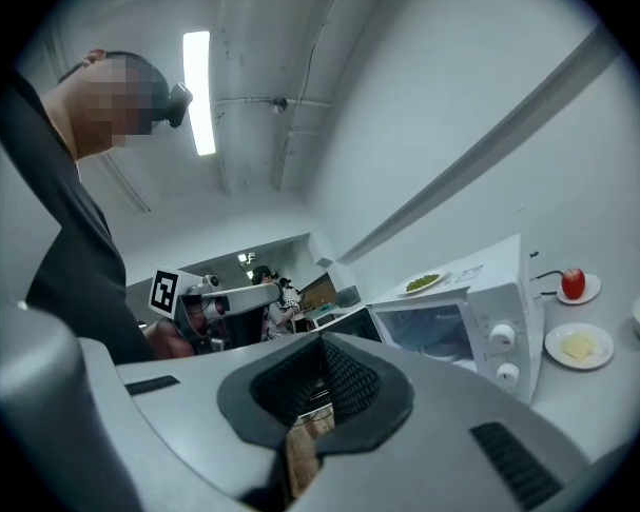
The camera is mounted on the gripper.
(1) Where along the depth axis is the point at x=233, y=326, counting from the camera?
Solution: Roughly 0.19 m.
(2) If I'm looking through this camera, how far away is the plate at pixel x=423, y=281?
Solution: About 0.37 m from the camera.
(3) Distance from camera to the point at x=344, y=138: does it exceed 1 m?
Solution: yep
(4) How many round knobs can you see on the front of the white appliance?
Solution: There are two round knobs on its front.
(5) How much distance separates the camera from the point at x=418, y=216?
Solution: About 1.34 m.
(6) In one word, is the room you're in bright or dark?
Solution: Bright
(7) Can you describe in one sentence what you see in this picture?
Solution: A fisheye view over a grey gripper shows a person in dark clothing with a headset on the left, a white microwave on the right, and plates of food on and beside it in a white room.
